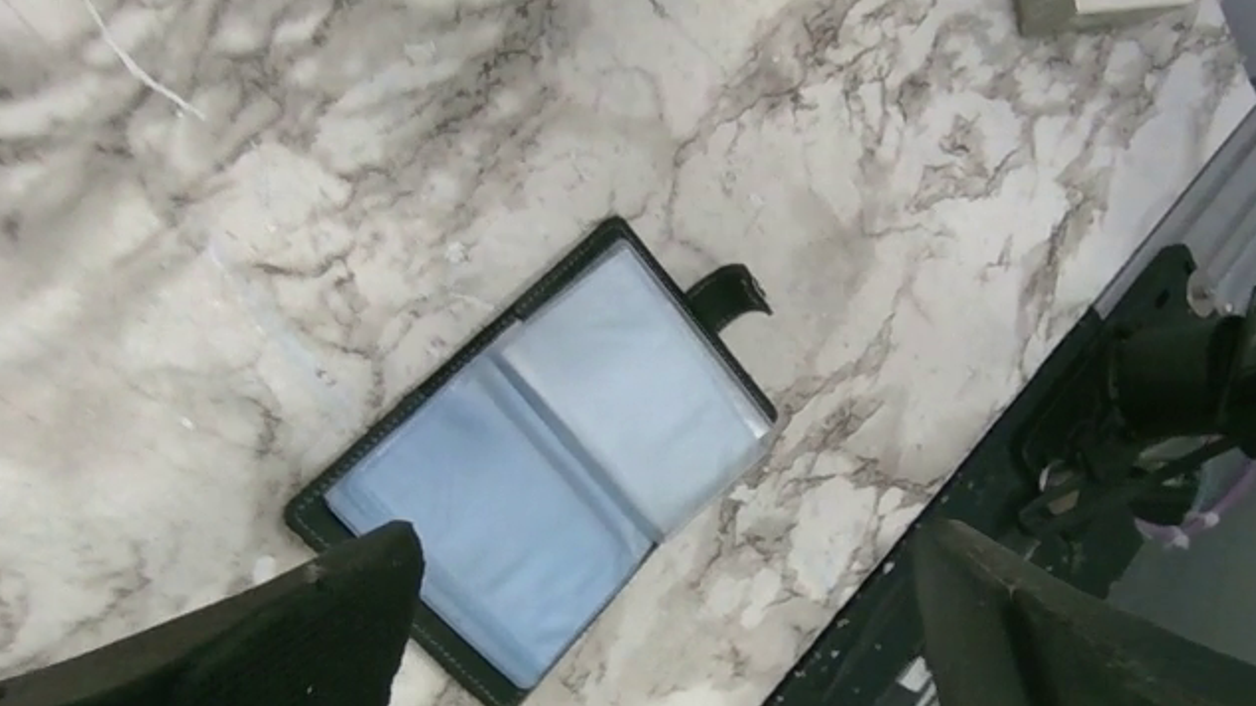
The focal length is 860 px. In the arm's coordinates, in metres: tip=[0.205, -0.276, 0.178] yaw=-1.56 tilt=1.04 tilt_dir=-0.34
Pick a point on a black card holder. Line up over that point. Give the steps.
Black card holder: at (727, 292)
Where the gripper would land: (444, 516)
Offset right in the image ≈ 0.110 m
Offset up in the image ≈ 0.087 m
Image right, in the arm's axes = (cos(yaw), sin(yaw)) = (cos(-1.56), sin(-1.56)) = (0.011, -1.000)
Image up, in the arm's axes = (-sin(yaw), cos(yaw)) = (1.000, 0.011)
Move = offset right · image right + offset up · image up = 0.110 · (0.011, -1.000) + 0.087 · (1.000, 0.011) = (0.088, -0.109) m
Goal = tip + move = (0.205, -0.276) + (0.088, -0.109) = (0.293, -0.385) m
Length of the move = √(0.088² + (-0.109)²) = 0.140 m
Lined up before the move (within 0.02 m)? 0.140 ≥ 0.02, so no
